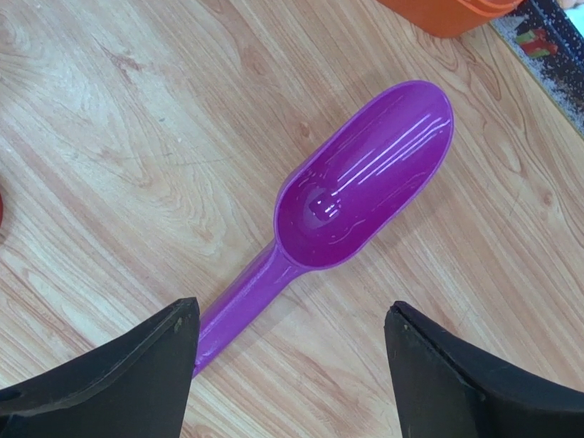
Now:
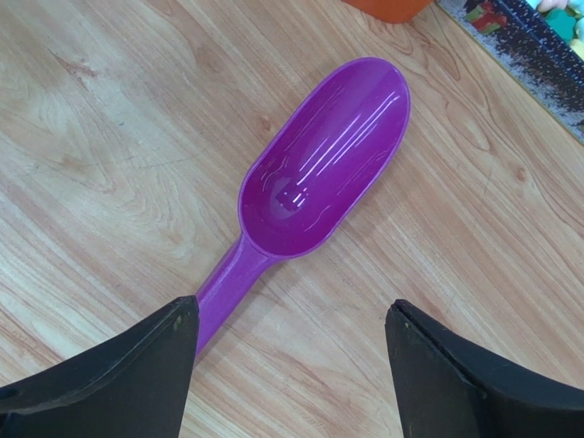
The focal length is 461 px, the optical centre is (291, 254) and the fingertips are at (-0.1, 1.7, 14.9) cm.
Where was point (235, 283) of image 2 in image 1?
[264, 288]
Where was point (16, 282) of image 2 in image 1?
[48, 267]
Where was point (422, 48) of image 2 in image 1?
[467, 65]
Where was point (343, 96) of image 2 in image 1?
[389, 115]
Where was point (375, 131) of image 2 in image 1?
[417, 153]
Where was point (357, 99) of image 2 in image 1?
[402, 120]
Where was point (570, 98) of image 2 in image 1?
out of view
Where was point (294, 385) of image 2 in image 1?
[306, 382]
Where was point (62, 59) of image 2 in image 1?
[108, 50]
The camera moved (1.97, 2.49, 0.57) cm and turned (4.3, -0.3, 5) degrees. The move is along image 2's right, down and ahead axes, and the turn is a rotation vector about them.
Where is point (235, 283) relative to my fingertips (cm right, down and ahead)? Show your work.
Same point in image 1: (264, 288)
Lens distortion: small
Corrected for the turn = (264, 288) rotated by (-4.3, 0.3, -5) degrees = (271, 325)
Disparity in y = 325 - 283 = 42 px
Pixels from centre = 325 - 254 = 71 px
Depth = (focal length * move down - pixels from centre * move ahead) / disparity = (461 * 2.49 - 71 * 0.57) / 42 = (1147.89 - 40.47) / 42 = 1107.42 / 42 = 26.4 cm
Right of the camera = (x - centre x) * depth / focal length = (235 - 291) * 26.4 / 461 = -3.2 cm
Down from the camera = (y - centre y) * depth / focal length = (283 - 254) * 26.4 / 461 = 1.7 cm
From the fingertips = (right, down, depth) - fingertips = (-3.2, 1.7, 26.4) - (-0.1, 1.7, 14.9) = (-3.1, 0.0, 11.5) cm
Between the fingers? no
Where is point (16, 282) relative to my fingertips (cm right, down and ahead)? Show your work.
Same point in image 1: (48, 267)
Lens distortion: small
Corrected for the turn = (48, 267) rotated by (-4.3, 0.3, -5) degrees = (53, 323)
Disparity in y = 323 - 282 = 41 px
Pixels from centre = 323 - 254 = 69 px
Depth = (focal length * move down - pixels from centre * move ahead) / disparity = (461 * 2.49 - 69 * 0.57) / 41 = (1147.89 - 39.33) / 41 = 1108.56 / 41 = 27.0 cm
Right of the camera ~ -16.3 cm
Down from the camera ~ 1.7 cm
From the fingertips = (right, down, depth) - fingertips = (-16.3, 1.7, 27.0) - (-0.1, 1.7, 14.9) = (-16.2, 0.0, 12.1) cm
Between the fingers? no
